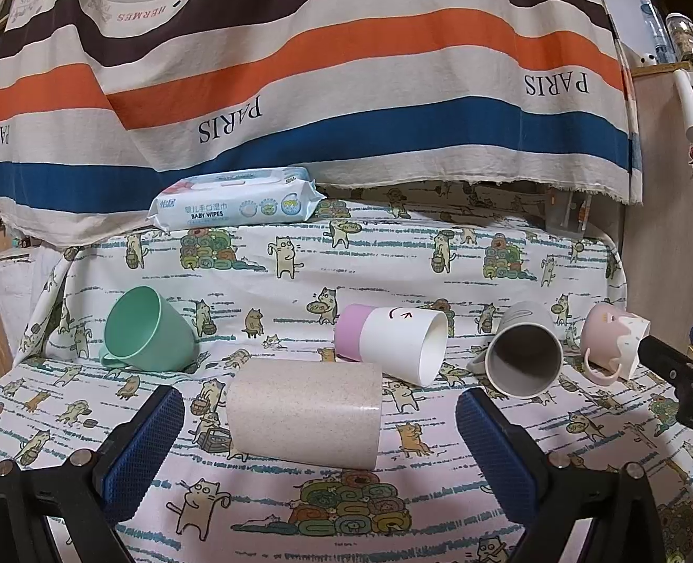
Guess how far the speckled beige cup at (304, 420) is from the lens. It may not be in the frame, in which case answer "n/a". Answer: Approximately 19.1 centimeters.
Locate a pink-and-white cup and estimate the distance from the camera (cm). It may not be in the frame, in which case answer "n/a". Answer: (391, 343), 30.6 centimeters
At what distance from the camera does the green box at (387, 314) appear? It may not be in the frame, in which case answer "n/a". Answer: n/a
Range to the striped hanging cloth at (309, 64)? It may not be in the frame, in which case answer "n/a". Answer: Roughly 37.1 centimeters from the viewpoint.
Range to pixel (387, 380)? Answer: Close to 32.8 centimeters.
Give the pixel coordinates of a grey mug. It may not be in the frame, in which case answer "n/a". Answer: (525, 357)
